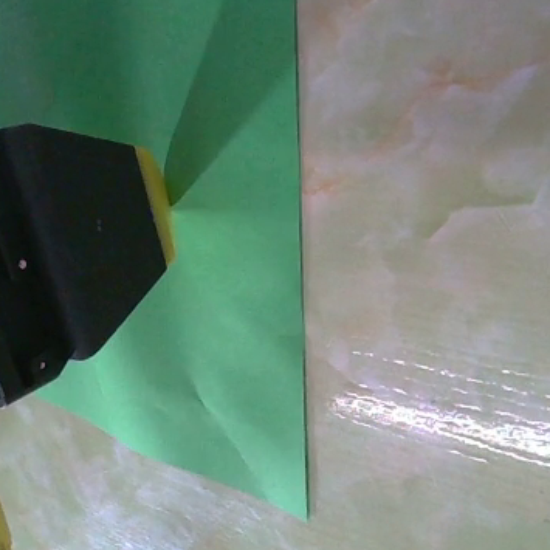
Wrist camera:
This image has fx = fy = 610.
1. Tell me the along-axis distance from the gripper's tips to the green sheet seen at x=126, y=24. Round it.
approximately 15 cm
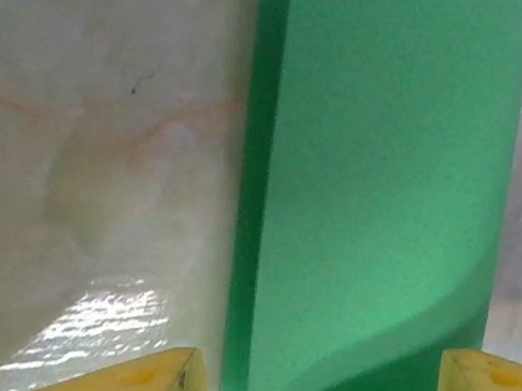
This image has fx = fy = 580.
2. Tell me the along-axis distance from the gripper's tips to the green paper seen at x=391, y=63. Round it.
approximately 5 cm
